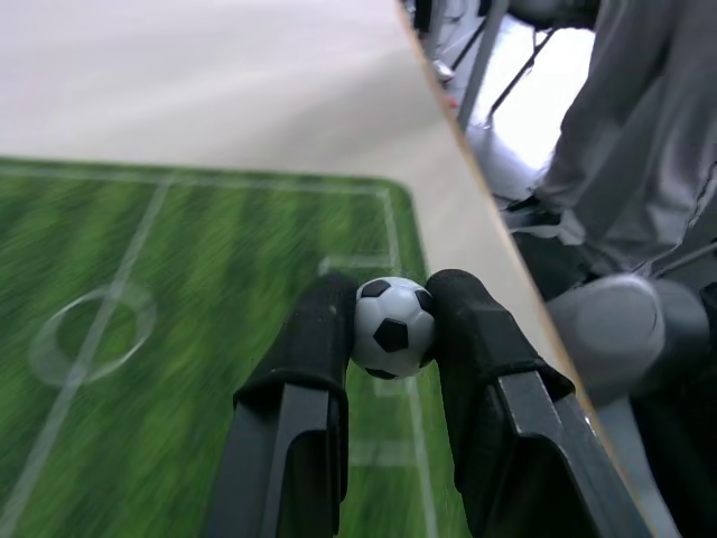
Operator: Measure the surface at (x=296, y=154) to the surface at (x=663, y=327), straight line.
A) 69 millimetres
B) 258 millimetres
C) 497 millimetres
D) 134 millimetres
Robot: B)
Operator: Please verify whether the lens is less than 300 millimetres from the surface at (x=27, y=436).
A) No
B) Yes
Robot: B)
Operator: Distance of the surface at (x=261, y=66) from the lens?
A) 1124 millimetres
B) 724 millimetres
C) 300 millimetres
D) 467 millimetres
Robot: C)
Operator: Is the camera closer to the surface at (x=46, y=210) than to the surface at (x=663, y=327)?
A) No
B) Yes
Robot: B)
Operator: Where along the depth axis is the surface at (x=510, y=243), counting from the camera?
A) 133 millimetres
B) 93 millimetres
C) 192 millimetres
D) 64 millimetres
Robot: C)
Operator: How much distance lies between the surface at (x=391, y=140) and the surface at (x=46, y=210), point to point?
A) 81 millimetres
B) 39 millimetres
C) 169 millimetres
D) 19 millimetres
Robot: C)
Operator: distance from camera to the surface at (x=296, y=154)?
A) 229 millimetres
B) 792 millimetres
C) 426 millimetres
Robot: A)
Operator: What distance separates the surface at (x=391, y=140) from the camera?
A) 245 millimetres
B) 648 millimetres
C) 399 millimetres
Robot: A)
